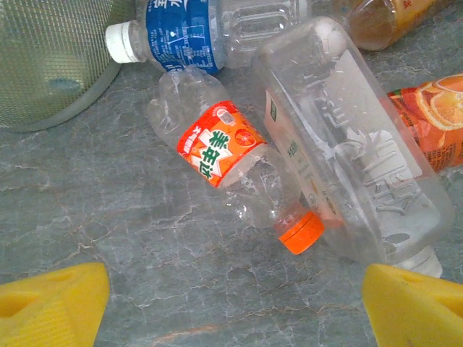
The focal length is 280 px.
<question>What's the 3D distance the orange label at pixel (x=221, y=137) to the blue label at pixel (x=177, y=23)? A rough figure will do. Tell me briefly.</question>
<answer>I'd say 4 inches.</answer>
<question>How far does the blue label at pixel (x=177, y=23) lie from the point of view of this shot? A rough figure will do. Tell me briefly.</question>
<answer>The depth is 8 inches.</answer>
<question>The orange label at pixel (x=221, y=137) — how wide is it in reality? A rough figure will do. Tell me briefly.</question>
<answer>Best guess: 2 inches.</answer>
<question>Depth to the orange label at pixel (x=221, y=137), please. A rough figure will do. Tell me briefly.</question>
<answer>The depth is 7 inches.</answer>
